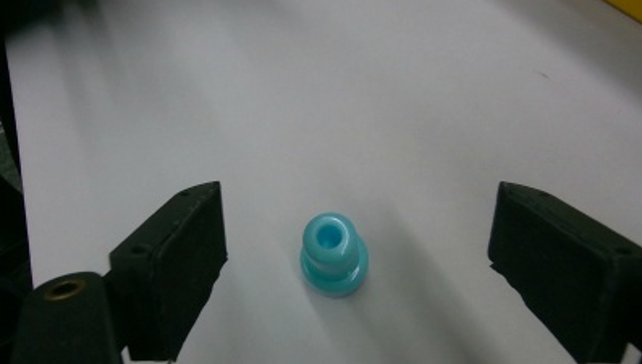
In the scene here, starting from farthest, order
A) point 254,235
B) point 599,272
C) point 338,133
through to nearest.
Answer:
point 338,133 > point 254,235 > point 599,272

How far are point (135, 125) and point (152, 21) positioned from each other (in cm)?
8.5

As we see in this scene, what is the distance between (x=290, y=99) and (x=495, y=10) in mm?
133

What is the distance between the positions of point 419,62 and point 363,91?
0.04 meters

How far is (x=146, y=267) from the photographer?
0.204 feet

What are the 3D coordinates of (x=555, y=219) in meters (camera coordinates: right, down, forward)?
(0.049, 0.008, 0.072)

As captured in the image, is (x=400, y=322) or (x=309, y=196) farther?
(x=309, y=196)

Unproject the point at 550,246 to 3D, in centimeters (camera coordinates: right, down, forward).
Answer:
(4.8, 1.4, 7.3)

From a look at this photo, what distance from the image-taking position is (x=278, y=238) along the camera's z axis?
0.495ft

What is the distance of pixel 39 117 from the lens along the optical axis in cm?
19.9

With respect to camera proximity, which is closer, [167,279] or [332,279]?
[167,279]

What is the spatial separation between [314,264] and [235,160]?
0.260 feet

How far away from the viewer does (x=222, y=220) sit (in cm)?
9.4

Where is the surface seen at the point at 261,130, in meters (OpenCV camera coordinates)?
(-0.030, -0.026, 0.179)

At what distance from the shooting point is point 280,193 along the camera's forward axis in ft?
0.53

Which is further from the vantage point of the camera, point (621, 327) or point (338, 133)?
point (338, 133)

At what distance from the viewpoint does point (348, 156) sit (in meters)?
0.17

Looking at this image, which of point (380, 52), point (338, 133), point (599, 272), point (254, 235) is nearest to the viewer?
point (599, 272)

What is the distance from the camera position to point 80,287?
0.204ft

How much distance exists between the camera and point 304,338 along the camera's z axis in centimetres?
13.1

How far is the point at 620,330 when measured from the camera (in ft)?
0.21

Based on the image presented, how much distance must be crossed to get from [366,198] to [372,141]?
0.099 ft

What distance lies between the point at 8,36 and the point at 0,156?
0.87m
